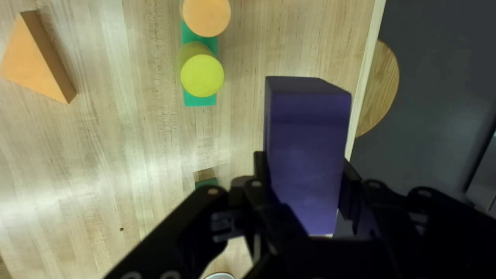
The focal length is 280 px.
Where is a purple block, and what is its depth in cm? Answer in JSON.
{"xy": [308, 155], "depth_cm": 14.5}
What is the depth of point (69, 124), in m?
0.390
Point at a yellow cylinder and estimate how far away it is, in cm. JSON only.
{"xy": [202, 75], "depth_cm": 24.7}
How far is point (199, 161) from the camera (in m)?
0.466
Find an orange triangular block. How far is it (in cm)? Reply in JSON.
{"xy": [34, 58], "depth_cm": 31.2}
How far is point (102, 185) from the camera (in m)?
0.441
